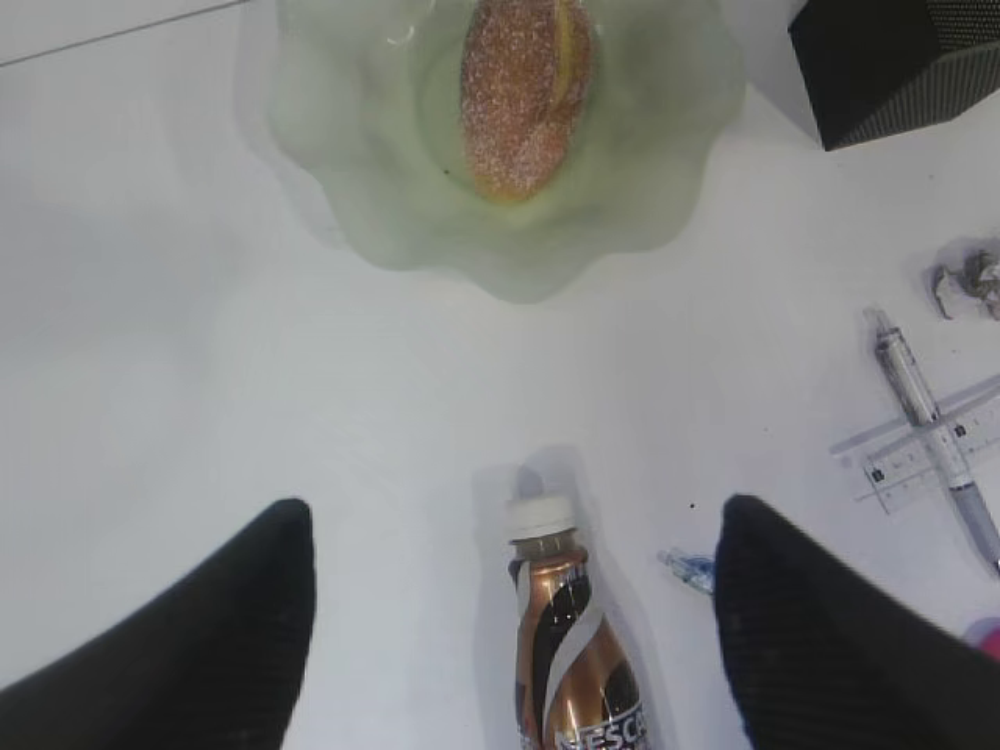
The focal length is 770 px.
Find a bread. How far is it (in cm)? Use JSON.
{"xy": [525, 61], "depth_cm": 34.4}
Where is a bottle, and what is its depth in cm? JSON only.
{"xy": [578, 702], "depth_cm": 32.9}
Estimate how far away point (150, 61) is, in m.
0.410
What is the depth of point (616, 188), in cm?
39.2
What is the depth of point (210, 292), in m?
0.399
